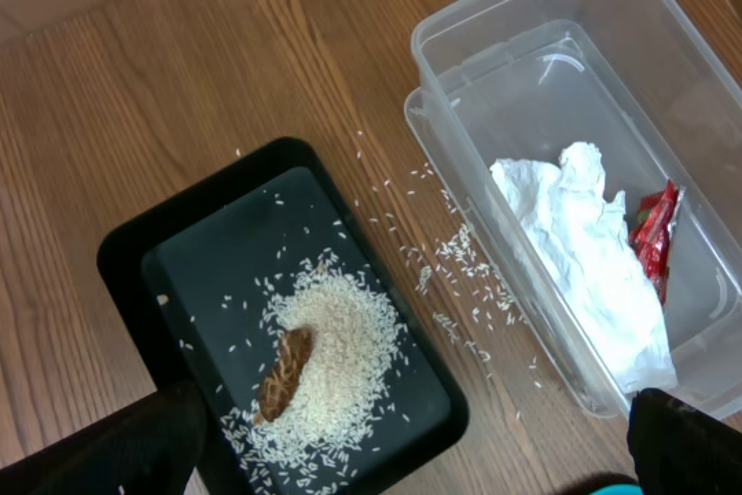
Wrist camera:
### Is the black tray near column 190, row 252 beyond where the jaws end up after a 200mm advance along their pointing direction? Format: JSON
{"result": true}

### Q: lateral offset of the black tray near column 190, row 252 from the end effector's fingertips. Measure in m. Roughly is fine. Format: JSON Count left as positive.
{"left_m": 0.19}

